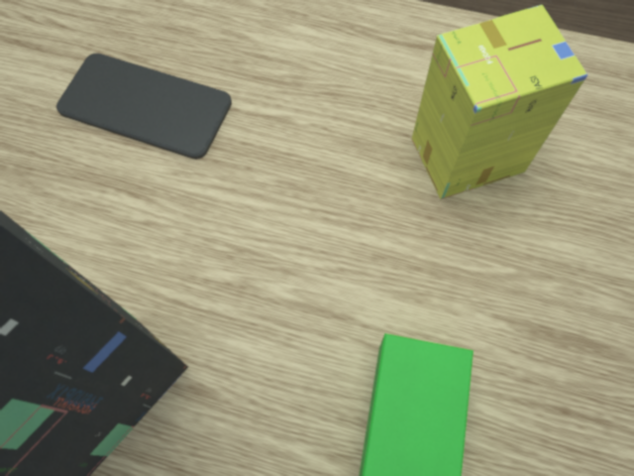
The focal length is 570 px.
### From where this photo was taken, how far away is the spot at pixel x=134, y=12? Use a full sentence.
Measured from the camera, the spot at pixel x=134, y=12 is 539mm away.

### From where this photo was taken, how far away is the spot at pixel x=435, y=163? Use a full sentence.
Measured from the camera, the spot at pixel x=435, y=163 is 441mm away.

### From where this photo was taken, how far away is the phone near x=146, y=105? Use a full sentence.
Measured from the camera, the phone near x=146, y=105 is 488mm away.

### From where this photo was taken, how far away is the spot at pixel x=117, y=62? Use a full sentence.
Measured from the camera, the spot at pixel x=117, y=62 is 506mm away.

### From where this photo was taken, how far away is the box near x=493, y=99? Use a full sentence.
Measured from the camera, the box near x=493, y=99 is 345mm away.

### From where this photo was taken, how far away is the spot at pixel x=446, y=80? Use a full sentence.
Measured from the camera, the spot at pixel x=446, y=80 is 373mm away.

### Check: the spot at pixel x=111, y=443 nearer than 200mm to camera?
No

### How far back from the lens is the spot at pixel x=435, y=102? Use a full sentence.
The spot at pixel x=435, y=102 sits 403mm from the camera.

